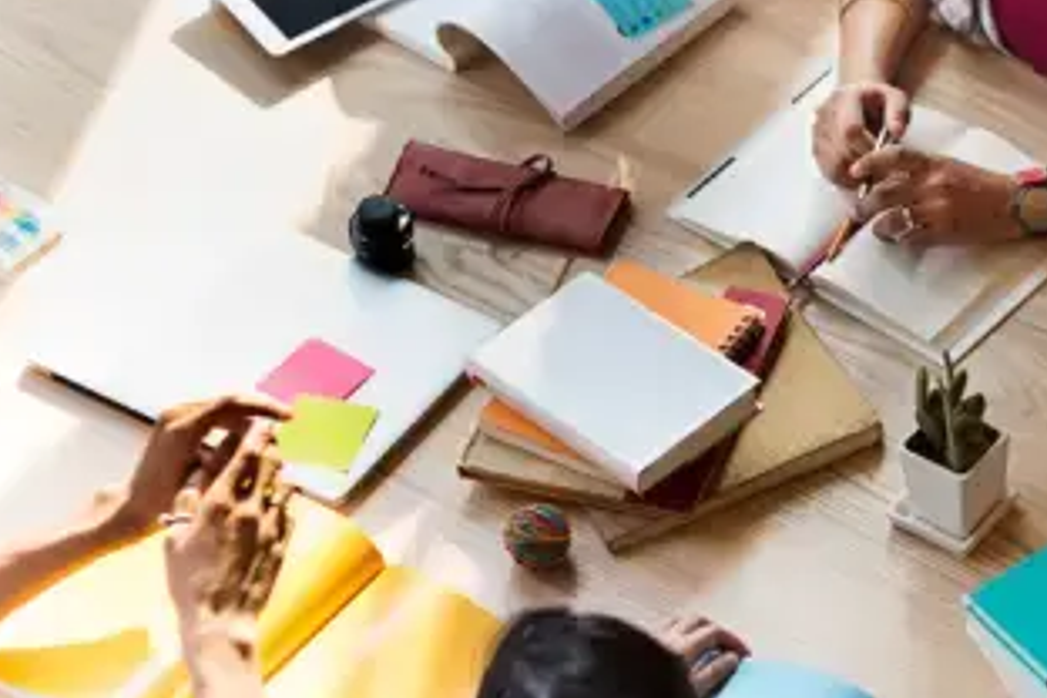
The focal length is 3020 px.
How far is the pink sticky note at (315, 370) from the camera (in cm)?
279.3
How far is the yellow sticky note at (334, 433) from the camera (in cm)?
273.6
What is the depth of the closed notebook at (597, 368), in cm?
268.0
